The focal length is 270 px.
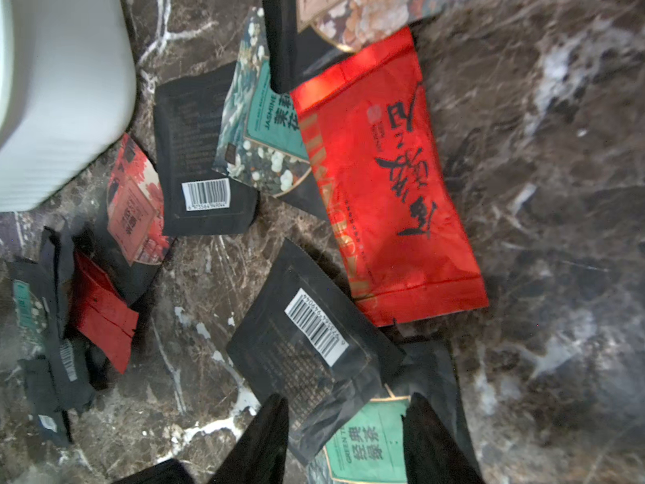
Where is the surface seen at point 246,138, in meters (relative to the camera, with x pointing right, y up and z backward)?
(-0.039, 0.050, -0.147)

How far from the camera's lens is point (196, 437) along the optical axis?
0.644 ft

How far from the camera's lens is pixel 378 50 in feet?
0.34

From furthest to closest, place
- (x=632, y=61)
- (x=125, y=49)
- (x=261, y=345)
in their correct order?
(x=125, y=49) > (x=261, y=345) > (x=632, y=61)

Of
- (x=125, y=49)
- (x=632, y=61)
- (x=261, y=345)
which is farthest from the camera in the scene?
(x=125, y=49)

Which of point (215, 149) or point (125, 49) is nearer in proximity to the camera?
point (215, 149)

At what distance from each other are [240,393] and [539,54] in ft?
0.70

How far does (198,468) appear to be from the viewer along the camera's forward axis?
198 millimetres

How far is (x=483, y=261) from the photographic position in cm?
10.2

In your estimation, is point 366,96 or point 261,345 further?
point 261,345

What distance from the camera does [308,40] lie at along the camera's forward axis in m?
0.12

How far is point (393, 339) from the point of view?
0.399ft

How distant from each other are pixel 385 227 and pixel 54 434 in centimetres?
41.9

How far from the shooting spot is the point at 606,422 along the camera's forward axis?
0.284 feet

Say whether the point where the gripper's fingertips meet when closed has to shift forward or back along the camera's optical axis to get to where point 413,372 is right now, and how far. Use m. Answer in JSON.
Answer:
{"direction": "forward", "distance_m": 0.021}

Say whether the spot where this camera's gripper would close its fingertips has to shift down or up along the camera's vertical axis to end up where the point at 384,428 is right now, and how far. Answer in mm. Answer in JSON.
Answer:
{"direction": "down", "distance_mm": 26}

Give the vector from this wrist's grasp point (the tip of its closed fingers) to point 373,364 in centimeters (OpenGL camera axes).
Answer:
(1.5, 0.2, -2.4)

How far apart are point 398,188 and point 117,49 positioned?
7.78 inches

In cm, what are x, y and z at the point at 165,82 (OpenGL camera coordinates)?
(-9.9, 9.4, -18.2)

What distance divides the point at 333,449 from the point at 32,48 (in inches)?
9.24

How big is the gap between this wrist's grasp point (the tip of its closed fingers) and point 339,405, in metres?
0.04

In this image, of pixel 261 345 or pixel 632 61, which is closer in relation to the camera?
pixel 632 61

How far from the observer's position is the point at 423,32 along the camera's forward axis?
0.353ft

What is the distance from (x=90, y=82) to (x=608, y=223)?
25.7 cm

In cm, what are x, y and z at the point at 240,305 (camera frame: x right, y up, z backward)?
(-4.8, -3.6, -16.7)

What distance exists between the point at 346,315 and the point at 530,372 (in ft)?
0.24

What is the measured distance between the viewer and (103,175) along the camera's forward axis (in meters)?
0.23
